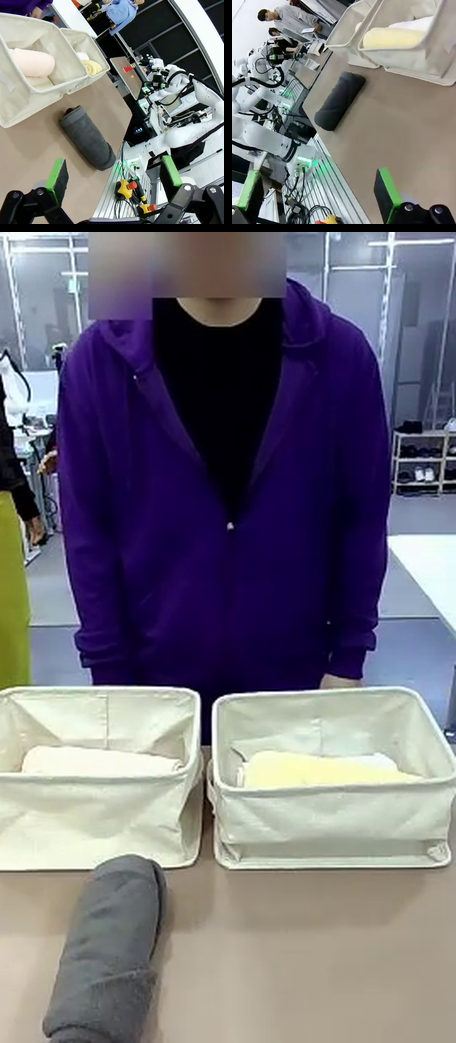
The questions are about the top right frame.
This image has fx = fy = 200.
Please work out how wide the grey towel @ (339, 100) is. In cm, please.
7.7 centimetres
What's the biggest dimension of the grey towel @ (339, 100)? In cm, please.
21.3 centimetres
